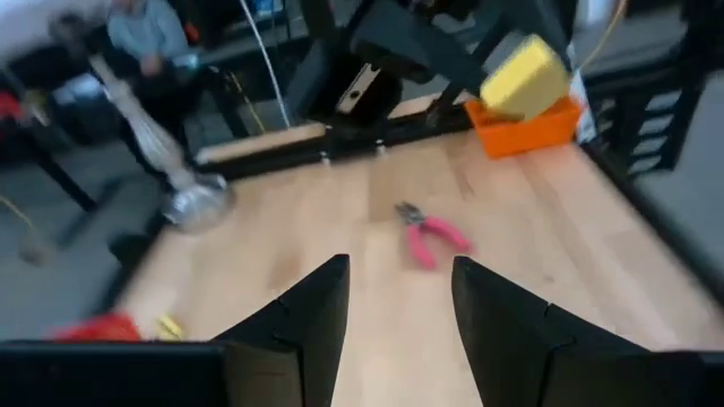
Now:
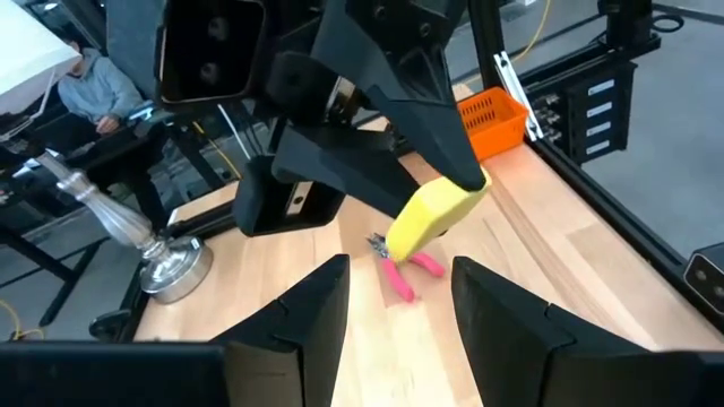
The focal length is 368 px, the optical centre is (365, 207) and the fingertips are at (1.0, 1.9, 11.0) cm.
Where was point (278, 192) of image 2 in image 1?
[345, 74]
